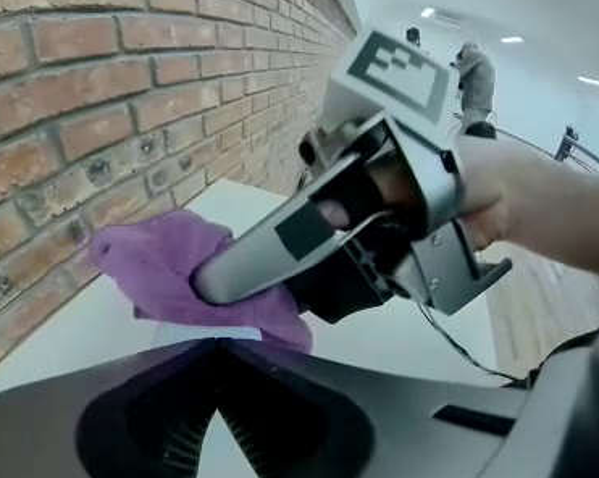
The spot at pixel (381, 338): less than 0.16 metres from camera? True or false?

false

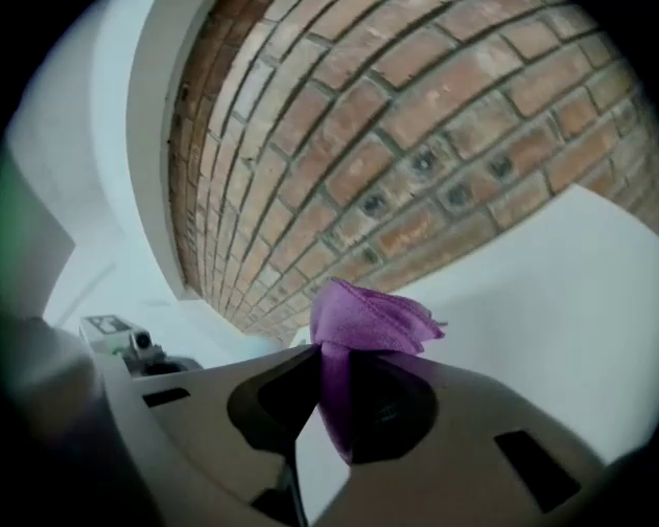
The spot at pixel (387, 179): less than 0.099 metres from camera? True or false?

false

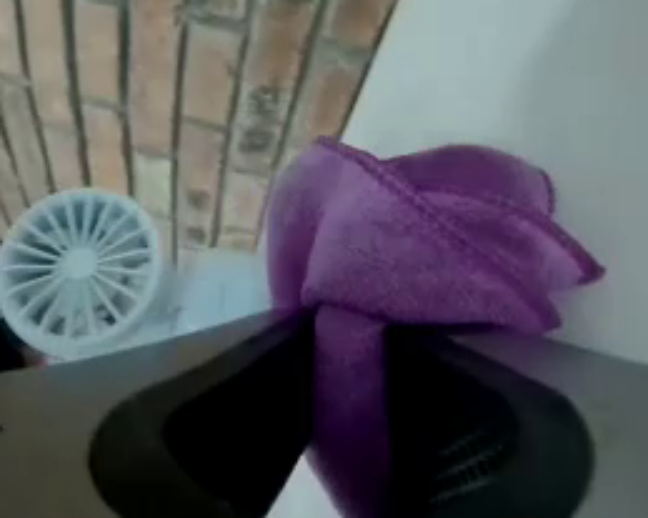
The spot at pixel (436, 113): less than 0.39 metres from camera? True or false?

true

